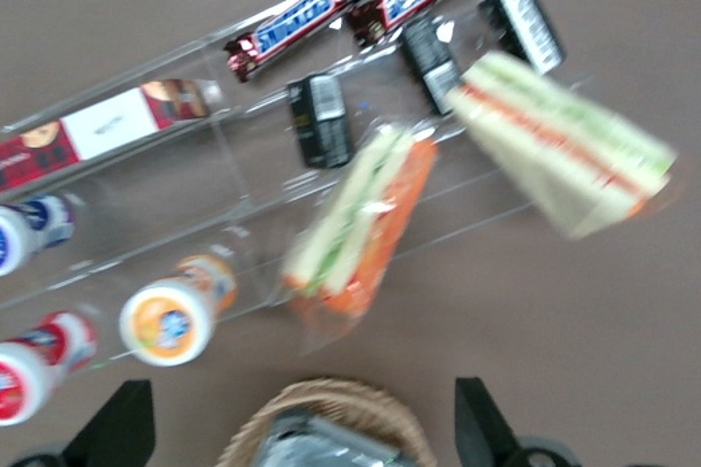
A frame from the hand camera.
Prompt: What is the fingertip distance to the wicker basket at (316, 454) in centimetres?
Response: approximately 42.0 centimetres

